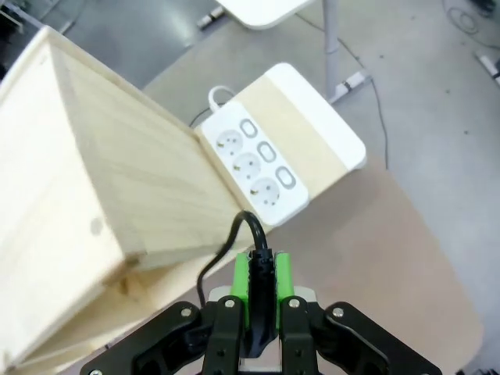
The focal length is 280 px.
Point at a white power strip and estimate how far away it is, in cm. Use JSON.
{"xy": [268, 183], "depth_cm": 35.7}
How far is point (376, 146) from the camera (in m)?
1.251
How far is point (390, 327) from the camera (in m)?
0.372
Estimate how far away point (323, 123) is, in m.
0.387
